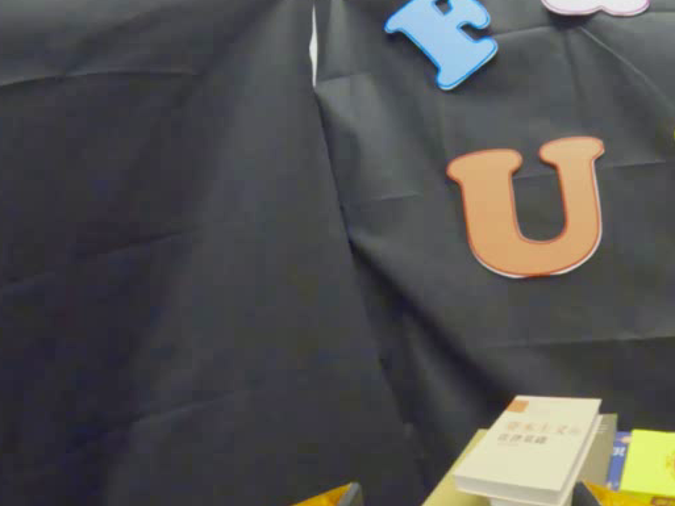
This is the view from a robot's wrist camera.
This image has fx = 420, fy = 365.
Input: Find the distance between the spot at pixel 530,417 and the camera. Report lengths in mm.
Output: approx. 600 mm
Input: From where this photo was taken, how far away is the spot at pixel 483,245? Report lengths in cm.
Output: approx. 86.5 cm
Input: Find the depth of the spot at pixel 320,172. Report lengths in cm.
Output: approx. 101.3 cm
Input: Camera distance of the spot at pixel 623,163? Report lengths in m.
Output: approx. 0.679 m
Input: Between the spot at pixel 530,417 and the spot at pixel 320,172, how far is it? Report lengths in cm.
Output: approx. 76.4 cm
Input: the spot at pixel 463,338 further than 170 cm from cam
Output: no
